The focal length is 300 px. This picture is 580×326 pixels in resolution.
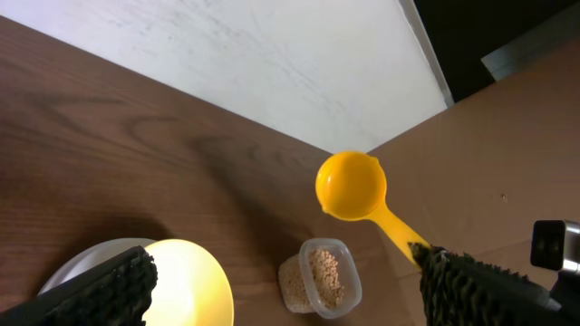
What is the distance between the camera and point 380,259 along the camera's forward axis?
0.881 meters

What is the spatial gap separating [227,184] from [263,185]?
0.099 m

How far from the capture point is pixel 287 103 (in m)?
0.639

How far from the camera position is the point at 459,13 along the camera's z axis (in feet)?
1.866

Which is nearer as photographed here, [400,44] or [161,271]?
[161,271]

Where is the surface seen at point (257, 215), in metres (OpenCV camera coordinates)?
(-0.061, 0.092, 0.515)

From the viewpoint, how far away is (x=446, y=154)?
88.7 centimetres

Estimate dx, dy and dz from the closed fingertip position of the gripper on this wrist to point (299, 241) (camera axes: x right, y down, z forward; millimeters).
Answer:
(15, 120, 485)

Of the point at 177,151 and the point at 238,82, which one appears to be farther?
the point at 238,82

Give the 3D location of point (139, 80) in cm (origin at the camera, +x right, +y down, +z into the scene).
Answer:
(-22.7, -12.3, 43.3)

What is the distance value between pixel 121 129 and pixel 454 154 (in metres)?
0.861

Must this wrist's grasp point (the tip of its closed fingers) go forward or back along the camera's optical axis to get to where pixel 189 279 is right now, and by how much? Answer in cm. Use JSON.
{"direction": "forward", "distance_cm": 18.7}

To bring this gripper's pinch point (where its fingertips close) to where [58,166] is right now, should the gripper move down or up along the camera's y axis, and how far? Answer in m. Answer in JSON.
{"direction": "up", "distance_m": 0.031}

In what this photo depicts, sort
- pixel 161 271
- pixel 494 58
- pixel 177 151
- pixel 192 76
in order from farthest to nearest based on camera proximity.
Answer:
pixel 494 58 → pixel 192 76 → pixel 177 151 → pixel 161 271

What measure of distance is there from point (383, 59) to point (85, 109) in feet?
1.742

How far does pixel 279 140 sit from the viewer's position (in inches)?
27.85

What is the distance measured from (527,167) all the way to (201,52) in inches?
32.40

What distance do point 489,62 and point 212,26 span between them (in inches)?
28.62

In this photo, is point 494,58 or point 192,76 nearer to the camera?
point 192,76

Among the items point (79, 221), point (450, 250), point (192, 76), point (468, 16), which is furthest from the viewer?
point (450, 250)

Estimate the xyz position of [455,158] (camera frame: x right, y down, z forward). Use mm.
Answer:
(483, -13, 869)

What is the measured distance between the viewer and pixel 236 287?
0.404 m

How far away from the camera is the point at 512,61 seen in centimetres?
77.9

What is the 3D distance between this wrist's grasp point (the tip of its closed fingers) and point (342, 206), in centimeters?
19.1

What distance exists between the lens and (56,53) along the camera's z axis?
0.346 meters

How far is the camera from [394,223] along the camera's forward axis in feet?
0.836

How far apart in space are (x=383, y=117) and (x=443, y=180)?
0.871 feet
